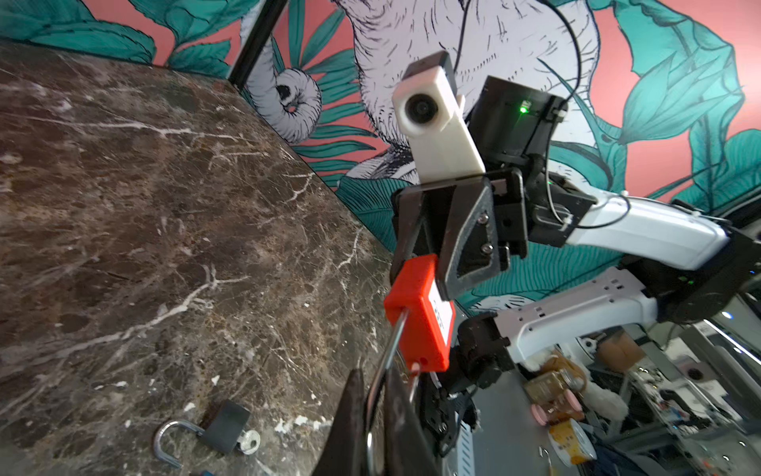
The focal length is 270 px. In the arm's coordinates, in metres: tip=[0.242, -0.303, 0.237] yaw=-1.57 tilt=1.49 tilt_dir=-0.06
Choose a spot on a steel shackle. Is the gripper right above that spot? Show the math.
Steel shackle: at (393, 342)
Spot straight below the gripper: below the picture
Offset right in the picture ≈ 0.004 m
Offset up in the picture ≈ 0.013 m
Picture right, in the arm's axes = (cos(yaw), sin(yaw)) = (cos(-1.57), sin(-1.57)) = (0.001, -1.000)
Picture up, in the arm's axes = (-sin(yaw), cos(yaw)) = (1.000, 0.001)
Move = offset right × picture right + offset up × picture up = 0.004 × (0.001, -1.000) + 0.013 × (1.000, 0.001) = (0.013, -0.004) m
Target = tip + move = (0.242, -0.303) + (0.013, -0.004) = (0.255, -0.307) m
Distance to move = √(0.013² + (-0.004)²) = 0.014 m
Lined up (within 0.02 m)? 0.014 < 0.02, so yes
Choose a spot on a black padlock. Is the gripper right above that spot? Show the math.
Black padlock: at (225, 427)
Spot straight below the gripper: below the picture
Offset right in the picture ≈ 0.008 m
Offset up in the picture ≈ 0.061 m
Picture right, in the arm's axes = (cos(yaw), sin(yaw)) = (cos(-1.57), sin(-1.57)) = (0.001, -1.000)
Picture up, in the arm's axes = (-sin(yaw), cos(yaw)) = (1.000, 0.001)
Move = offset right × picture right + offset up × picture up = 0.008 × (0.001, -1.000) + 0.061 × (1.000, 0.001) = (0.061, -0.008) m
Target = tip + move = (0.242, -0.303) + (0.061, -0.008) = (0.303, -0.311) m
Distance to move = √(0.061² + (-0.008)²) = 0.062 m
Lined up (within 0.02 m)? 0.062 ≥ 0.02, so no
